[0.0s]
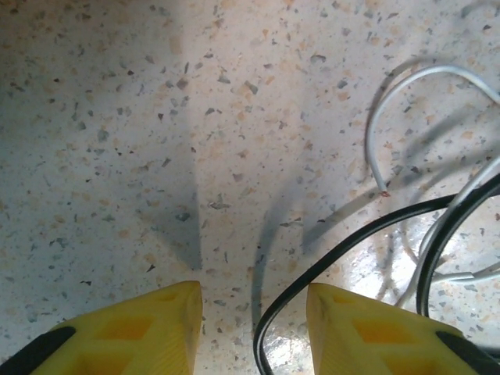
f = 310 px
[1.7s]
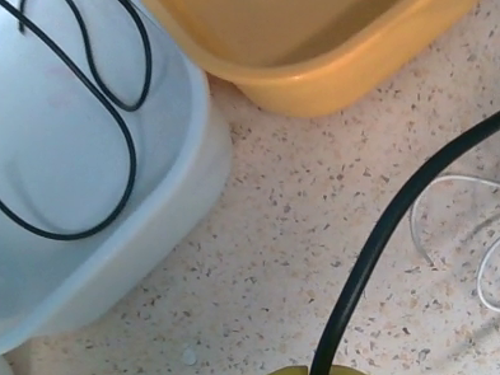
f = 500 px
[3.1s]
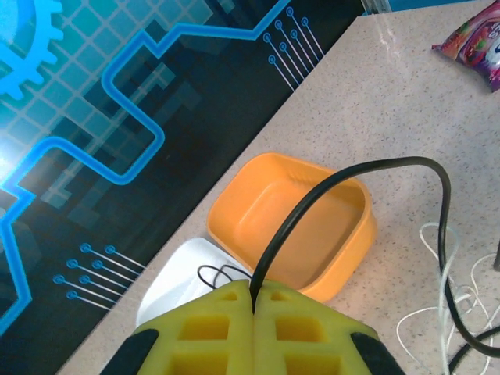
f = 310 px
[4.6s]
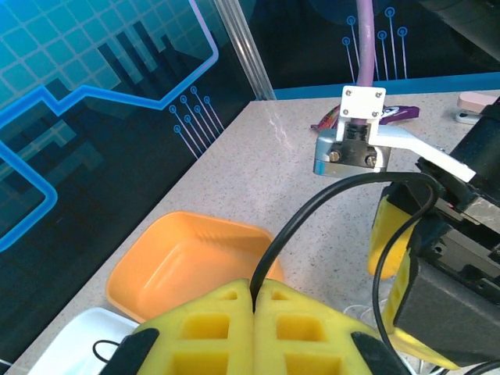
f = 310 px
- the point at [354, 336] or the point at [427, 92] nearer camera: The point at [354, 336]
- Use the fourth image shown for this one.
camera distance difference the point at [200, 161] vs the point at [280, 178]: 16cm
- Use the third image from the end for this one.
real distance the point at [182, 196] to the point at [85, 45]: 14cm
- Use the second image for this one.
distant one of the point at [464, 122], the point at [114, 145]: The point at [114, 145]
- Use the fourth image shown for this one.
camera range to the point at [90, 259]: 56cm
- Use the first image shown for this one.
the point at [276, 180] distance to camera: 9cm
